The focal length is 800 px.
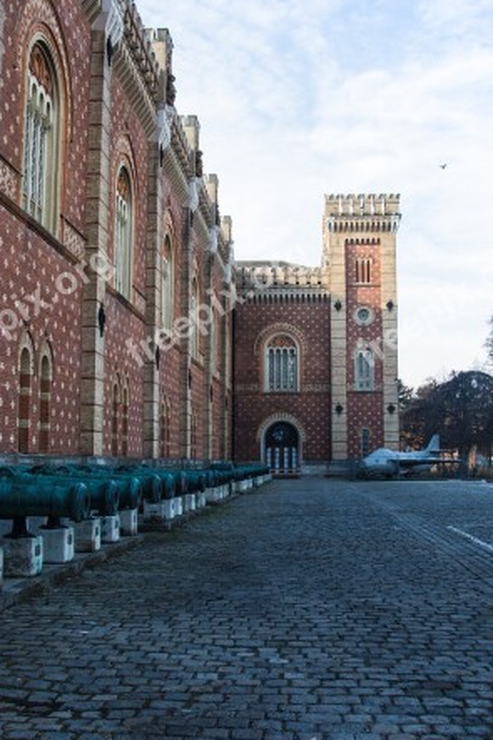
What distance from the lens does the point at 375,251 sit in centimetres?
5353

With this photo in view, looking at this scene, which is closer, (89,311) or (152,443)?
(89,311)

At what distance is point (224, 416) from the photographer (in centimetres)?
4646

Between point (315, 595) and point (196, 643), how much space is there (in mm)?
2245

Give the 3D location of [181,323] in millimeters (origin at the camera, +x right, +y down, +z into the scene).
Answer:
(-2532, -1825, 31366)

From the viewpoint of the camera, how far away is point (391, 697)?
4.78 metres

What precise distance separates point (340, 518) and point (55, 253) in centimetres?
835

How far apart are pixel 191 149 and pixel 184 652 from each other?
28.8 metres

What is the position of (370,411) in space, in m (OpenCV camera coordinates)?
(8.15, 2.75, 52.88)

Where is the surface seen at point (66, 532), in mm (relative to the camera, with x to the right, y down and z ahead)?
(-2043, 1835, 9174)

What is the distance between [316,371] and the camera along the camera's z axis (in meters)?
53.9

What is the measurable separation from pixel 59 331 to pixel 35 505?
31.9 ft

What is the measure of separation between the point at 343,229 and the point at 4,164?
136 ft

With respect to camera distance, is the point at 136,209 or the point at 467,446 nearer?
the point at 136,209

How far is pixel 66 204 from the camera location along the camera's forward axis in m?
17.4

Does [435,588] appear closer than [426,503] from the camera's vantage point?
Yes

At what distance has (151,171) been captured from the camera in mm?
25789

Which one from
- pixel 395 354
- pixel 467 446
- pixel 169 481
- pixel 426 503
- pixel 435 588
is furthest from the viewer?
pixel 467 446

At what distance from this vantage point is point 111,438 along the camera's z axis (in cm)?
2100

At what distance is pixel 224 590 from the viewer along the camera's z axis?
27.1 ft

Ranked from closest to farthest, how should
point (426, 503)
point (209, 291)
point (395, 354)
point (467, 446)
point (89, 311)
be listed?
point (89, 311)
point (426, 503)
point (209, 291)
point (395, 354)
point (467, 446)

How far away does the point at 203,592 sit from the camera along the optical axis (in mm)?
8156

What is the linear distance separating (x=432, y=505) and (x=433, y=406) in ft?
155
